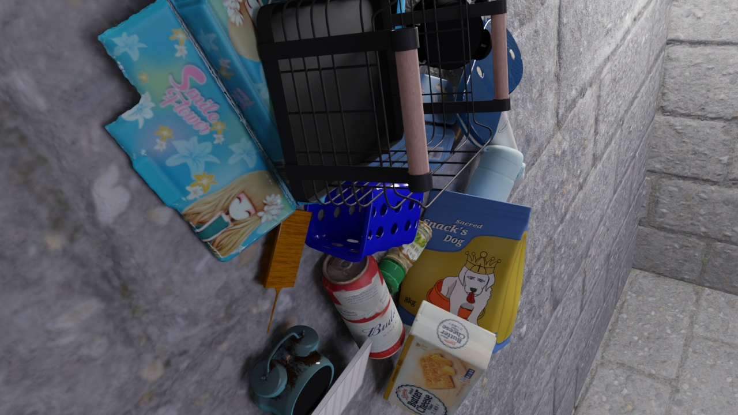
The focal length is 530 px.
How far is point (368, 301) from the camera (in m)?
0.620
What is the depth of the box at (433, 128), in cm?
64.2
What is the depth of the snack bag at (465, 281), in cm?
76.8
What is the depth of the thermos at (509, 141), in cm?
91.2
